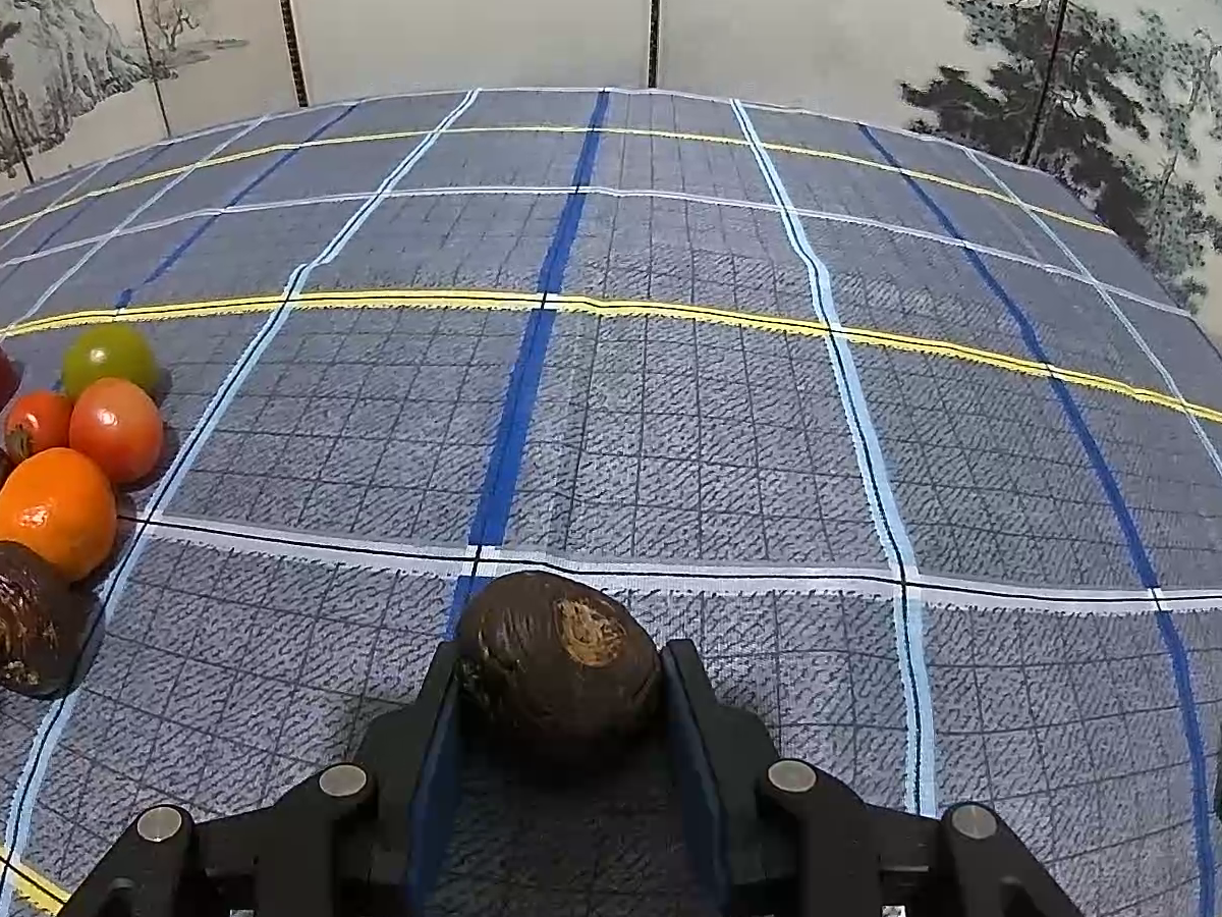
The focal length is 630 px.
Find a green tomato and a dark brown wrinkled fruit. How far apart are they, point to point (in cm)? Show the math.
Green tomato: at (107, 348), depth ≈ 16.5 cm
Dark brown wrinkled fruit: at (559, 670), depth ≈ 10.0 cm
Difference across the image ≈ 17.2 cm
Depth difference = 16.5 - 10.0 = 6.5 cm
Total distance = sqrt(difference across the image^2 + depth difference^2) = sqrt(17.2^2 + 6.5^2) = 18.4 cm
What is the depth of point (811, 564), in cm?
14.4
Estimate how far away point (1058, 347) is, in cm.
20.8
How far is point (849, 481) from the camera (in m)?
0.16
